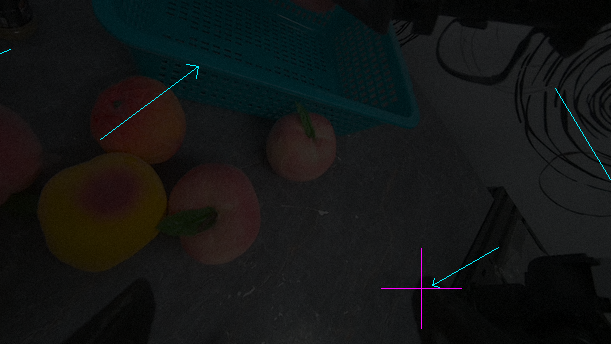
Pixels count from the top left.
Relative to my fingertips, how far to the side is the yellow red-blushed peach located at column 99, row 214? 11.4 cm to the left, approximately.
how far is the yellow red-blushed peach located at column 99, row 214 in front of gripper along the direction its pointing Close to 7.0 cm.
